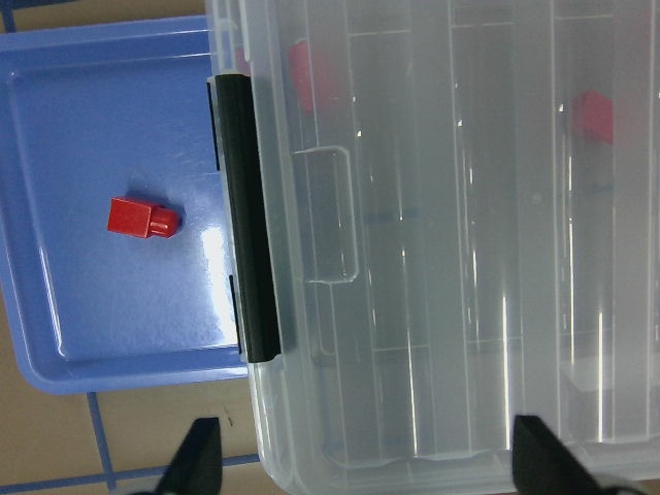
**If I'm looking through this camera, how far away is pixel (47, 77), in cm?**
around 44.3 cm

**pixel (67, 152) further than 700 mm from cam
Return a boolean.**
false

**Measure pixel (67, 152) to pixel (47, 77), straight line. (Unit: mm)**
around 69 mm

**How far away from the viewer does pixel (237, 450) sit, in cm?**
around 50.5 cm

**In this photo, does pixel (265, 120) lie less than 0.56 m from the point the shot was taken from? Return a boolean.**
true

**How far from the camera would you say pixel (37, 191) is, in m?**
around 0.458 m

